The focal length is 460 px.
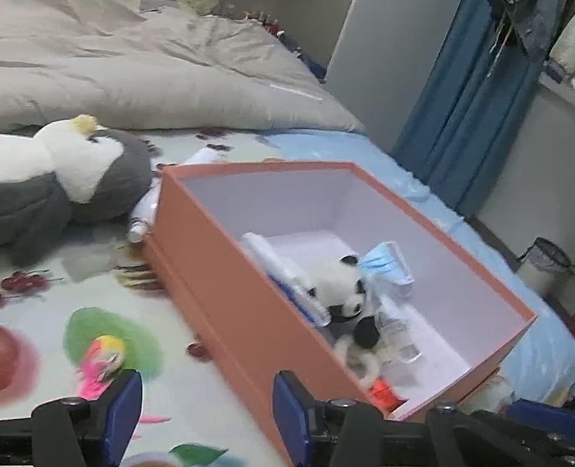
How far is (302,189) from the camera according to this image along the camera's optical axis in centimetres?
62.4

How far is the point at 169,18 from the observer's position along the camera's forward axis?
1.22 metres

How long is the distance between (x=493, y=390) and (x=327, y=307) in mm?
292

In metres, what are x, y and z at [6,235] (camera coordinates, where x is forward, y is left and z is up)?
(0.400, 0.278, 0.002)

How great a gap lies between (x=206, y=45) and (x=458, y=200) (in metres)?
1.75

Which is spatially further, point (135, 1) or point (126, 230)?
point (135, 1)

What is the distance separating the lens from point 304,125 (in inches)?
41.45

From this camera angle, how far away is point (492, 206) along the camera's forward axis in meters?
2.44

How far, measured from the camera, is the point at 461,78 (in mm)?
2331

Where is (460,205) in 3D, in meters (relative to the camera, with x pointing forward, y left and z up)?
(2.479, -0.981, 0.169)

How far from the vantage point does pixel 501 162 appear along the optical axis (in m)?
2.35

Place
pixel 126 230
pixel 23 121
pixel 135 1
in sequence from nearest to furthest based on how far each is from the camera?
pixel 126 230 < pixel 23 121 < pixel 135 1

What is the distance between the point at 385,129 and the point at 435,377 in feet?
7.29

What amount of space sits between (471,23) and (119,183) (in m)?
2.38

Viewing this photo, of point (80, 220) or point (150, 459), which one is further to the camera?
point (80, 220)

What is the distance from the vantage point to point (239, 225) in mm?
586

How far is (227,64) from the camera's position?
1185 millimetres

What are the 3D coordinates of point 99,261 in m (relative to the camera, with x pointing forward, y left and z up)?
(0.486, 0.209, -0.030)

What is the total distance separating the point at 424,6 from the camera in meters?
2.11

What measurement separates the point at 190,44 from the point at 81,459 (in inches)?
45.42

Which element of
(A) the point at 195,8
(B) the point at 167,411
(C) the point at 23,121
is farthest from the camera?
(A) the point at 195,8

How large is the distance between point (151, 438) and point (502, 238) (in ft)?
8.06

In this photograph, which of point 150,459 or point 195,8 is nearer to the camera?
point 150,459
